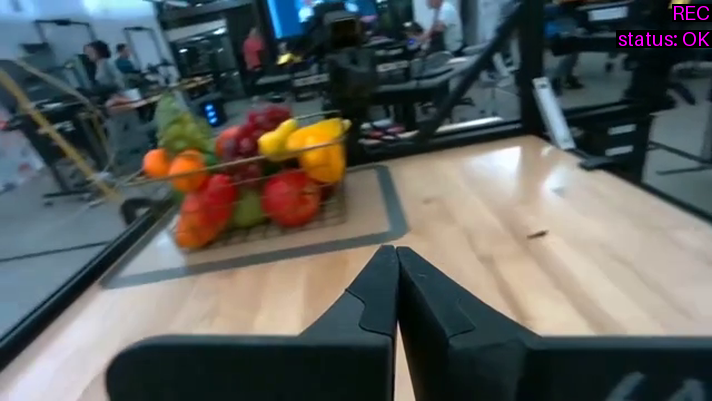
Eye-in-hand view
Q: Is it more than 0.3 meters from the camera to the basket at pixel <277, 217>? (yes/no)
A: yes
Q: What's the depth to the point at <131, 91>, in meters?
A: 4.62
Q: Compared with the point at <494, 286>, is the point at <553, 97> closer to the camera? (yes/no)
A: no
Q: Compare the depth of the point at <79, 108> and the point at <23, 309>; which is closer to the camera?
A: point at <23, 309>
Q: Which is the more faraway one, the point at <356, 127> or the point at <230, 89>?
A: point at <230, 89>
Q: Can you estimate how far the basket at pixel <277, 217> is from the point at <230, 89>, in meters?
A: 5.46
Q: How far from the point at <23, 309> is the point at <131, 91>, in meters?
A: 3.40
